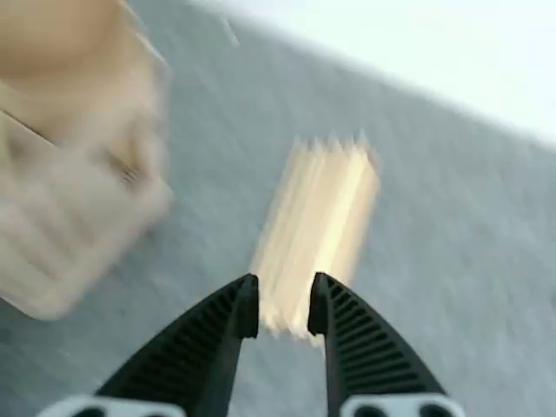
In this picture, how far from the camera is the spot at pixel <410, 307>?
(a) 76 mm
(b) 341 mm
(c) 207 mm
(d) 126 mm

(b) 341 mm

Find the depth of the spot at pixel <273, 227>.
(a) 348 mm
(b) 746 mm

(a) 348 mm

Work out whether the spot at pixel <353, 361> or the spot at pixel <320, 366> is the more distant one.
(a) the spot at pixel <320, 366>
(b) the spot at pixel <353, 361>

(a) the spot at pixel <320, 366>

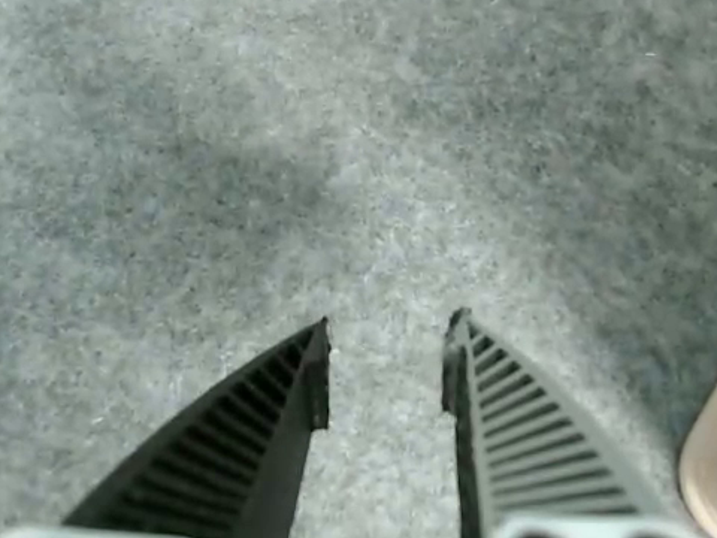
In this picture, how far from the camera is the spot at pixel <314, 414>?
(a) 252 mm
(b) 126 mm

(b) 126 mm

Find the depth of the spot at pixel <541, 230>.
(a) 174 mm
(b) 114 mm

(a) 174 mm

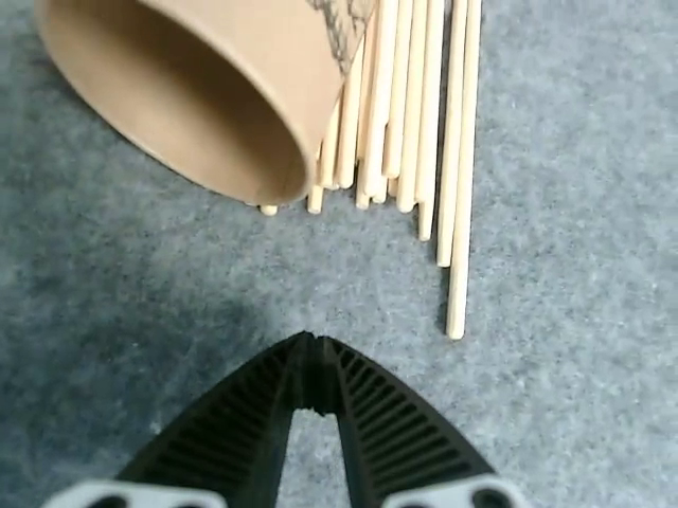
In this picture, how far from the camera is the spot at pixel <444, 294>?
(a) 584 mm
(b) 82 mm
(c) 158 mm
(d) 304 mm

(c) 158 mm

Find the depth of the spot at pixel <571, 282>.
(a) 286 mm
(b) 489 mm
(c) 167 mm

(c) 167 mm

